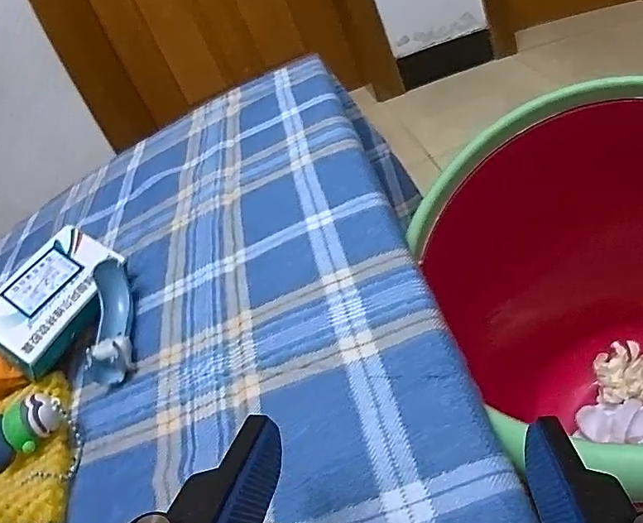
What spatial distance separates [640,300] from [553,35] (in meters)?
1.682

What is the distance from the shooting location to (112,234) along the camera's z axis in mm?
349

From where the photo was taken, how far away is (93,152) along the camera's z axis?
1.597 meters

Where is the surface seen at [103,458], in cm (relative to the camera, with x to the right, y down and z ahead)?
(-9.7, 8.1, 19.4)

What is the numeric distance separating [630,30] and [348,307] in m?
1.933

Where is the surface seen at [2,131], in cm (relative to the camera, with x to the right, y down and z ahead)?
(-111.0, -44.9, 146.9)

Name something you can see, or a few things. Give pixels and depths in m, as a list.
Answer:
- worktop [287,258]: 0.237 m

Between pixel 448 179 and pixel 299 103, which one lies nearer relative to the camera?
pixel 448 179

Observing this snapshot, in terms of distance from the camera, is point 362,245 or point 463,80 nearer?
point 362,245

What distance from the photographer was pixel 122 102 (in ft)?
5.408

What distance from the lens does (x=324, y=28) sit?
1.694m

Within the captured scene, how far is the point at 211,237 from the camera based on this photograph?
0.282 metres

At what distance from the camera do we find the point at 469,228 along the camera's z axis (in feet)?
0.953

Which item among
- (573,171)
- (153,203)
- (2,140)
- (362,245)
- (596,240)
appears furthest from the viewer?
(2,140)

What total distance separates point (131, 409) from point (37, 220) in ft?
1.172

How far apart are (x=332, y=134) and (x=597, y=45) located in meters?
1.659

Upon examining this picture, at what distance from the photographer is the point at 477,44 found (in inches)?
62.52

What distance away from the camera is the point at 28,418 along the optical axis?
19.3cm
